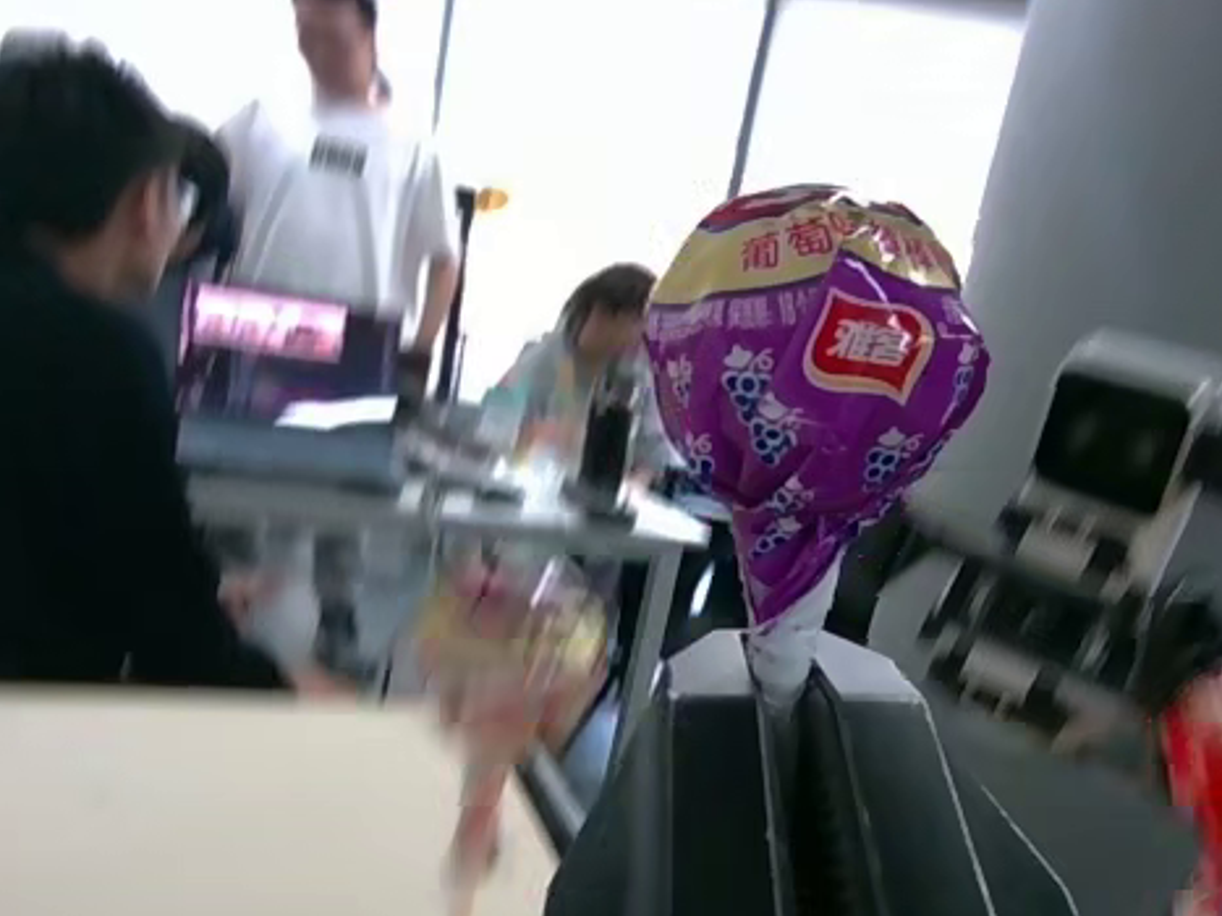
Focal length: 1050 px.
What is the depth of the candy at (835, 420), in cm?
9.2
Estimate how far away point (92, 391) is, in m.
0.921
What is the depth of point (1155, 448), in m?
0.275
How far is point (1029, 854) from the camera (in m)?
0.068
